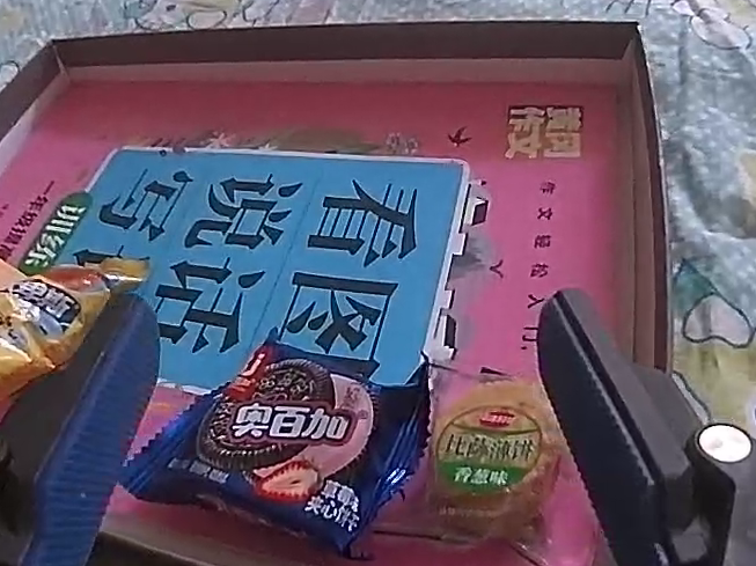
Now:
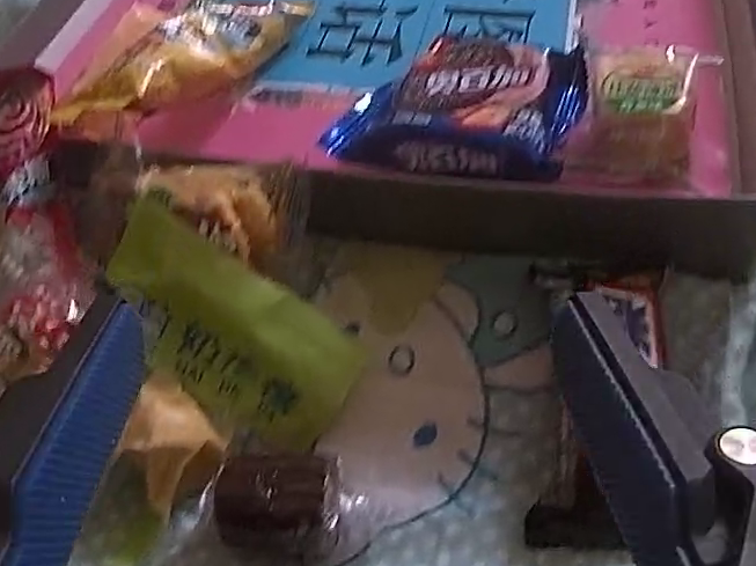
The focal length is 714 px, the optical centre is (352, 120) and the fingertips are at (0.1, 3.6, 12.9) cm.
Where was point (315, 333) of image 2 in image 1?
out of view
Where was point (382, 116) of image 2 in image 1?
[184, 455]
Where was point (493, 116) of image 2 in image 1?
[297, 483]
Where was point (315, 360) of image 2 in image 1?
out of view
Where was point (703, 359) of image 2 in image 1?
out of view
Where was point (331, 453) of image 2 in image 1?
out of view
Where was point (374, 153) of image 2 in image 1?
[175, 496]
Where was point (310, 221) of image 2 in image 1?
[107, 565]
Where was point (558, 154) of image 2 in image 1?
[375, 530]
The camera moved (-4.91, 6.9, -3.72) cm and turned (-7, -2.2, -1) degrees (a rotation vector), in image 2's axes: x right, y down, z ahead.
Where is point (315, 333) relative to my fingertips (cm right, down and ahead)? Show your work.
Match in image 1: out of view, so can't triangulate
Depth ≈ 18.3 cm
Right of the camera ≈ -1.0 cm
Down from the camera ≈ 5.7 cm
Offset = (right, down, depth) − fingertips = (-1.0, 5.7, 18.3) − (0.1, 3.6, 12.9) = (-1.1, 2.1, 5.4) cm
Between the fingers? no
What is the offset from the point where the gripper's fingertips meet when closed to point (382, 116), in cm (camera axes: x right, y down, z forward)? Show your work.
Match in image 1: (184, 455)
Lens distortion: too large to triangulate
Depth ≈ 22.1 cm
Right of the camera = (x − centre x) × depth / focal length = (382 − 352) × 22.1 / 714 = 0.9 cm
Down from the camera = (y − centre y) × depth / focal length = (116 − 120) × 22.1 / 714 = -0.1 cm
Offset = (right, down, depth) − fingertips = (0.9, -0.1, 22.1) − (0.1, 3.6, 12.9) = (0.8, -3.7, 9.2) cm
Between the fingers? no
